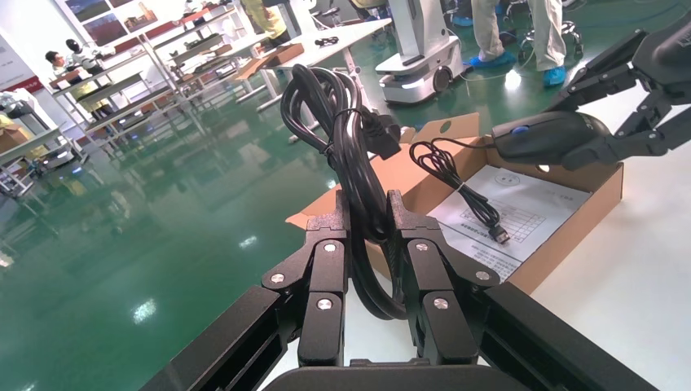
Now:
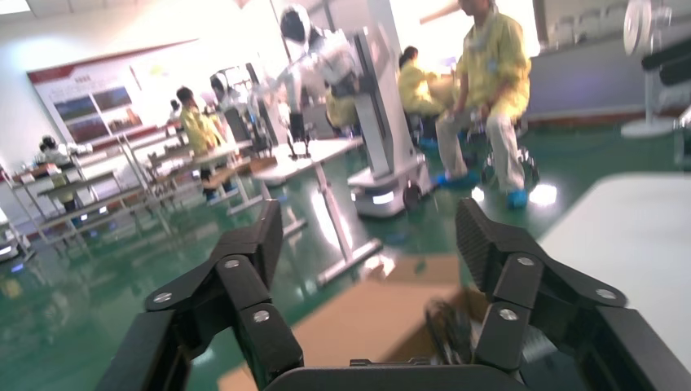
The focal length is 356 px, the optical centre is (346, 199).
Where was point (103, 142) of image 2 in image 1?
[123, 42]
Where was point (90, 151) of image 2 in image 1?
[113, 53]
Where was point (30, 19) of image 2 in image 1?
out of view
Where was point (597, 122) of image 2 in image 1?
out of view
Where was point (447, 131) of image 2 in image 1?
[484, 5]
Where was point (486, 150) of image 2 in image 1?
[526, 25]
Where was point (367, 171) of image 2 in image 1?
[396, 55]
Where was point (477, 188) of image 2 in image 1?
[513, 68]
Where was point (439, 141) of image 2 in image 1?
[475, 17]
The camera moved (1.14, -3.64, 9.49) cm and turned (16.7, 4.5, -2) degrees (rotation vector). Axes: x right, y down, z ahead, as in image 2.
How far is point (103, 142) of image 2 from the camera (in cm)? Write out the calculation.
Same point in image 1: (123, 42)
Lens distortion: small
Without the rotation = (123, 42) rotated by (-16.7, -4.5, 2) degrees = (107, 142)
Parallax in x = 107 - 103 = 4 px, too small to triangulate
Depth ≈ 568.8 cm
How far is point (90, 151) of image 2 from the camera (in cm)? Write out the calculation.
Same point in image 1: (113, 53)
Lens distortion: small
Without the rotation = (113, 53) rotated by (-16.7, -4.5, 2) degrees = (94, 151)
Parallax in x = 94 - 90 = 4 px, too small to triangulate
Depth ≈ 563.7 cm
